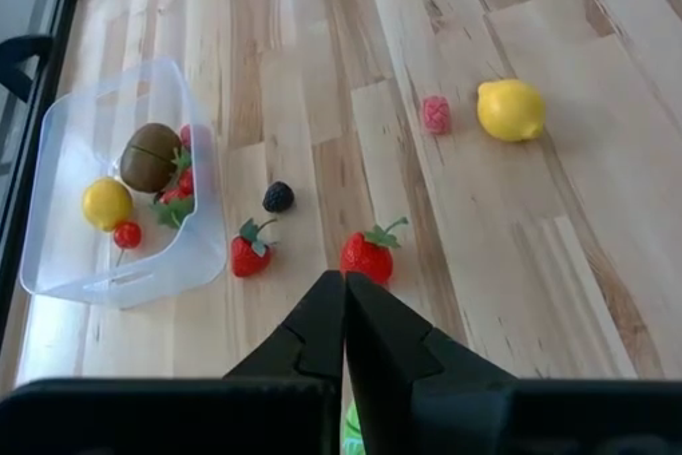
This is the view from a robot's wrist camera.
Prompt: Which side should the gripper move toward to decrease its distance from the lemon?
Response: left

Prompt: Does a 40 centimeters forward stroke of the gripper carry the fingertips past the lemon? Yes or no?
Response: yes

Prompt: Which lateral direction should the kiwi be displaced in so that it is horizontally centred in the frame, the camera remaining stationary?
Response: right

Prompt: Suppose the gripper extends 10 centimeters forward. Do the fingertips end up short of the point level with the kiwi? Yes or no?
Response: yes

